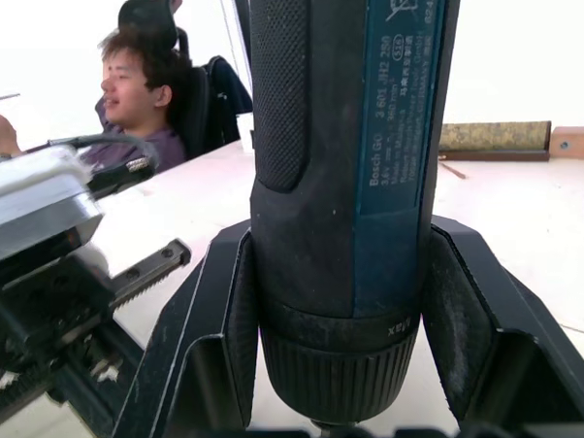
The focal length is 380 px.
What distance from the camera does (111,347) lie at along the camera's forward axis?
141 millimetres

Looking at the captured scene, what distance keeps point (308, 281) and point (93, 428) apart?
102 millimetres

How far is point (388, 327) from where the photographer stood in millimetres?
75

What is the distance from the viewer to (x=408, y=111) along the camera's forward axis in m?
0.06

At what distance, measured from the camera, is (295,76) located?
0.198 feet

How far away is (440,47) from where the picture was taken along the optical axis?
0.196ft

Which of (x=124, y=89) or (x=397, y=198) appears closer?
(x=397, y=198)

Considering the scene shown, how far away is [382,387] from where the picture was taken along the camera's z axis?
8.3cm

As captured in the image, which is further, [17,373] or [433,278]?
[17,373]

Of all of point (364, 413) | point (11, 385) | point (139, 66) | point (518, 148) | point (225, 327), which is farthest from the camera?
point (139, 66)

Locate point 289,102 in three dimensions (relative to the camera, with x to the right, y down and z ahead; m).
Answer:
(0.000, -0.019, 0.062)

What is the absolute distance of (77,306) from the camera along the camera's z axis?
5.33 inches

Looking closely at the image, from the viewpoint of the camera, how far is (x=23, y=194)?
107 millimetres

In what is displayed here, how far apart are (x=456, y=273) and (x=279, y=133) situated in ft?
0.13

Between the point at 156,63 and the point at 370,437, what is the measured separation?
1.01 metres

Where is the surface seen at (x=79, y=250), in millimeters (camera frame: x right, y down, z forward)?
(-81, 12, 144)

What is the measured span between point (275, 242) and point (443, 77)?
0.135 feet
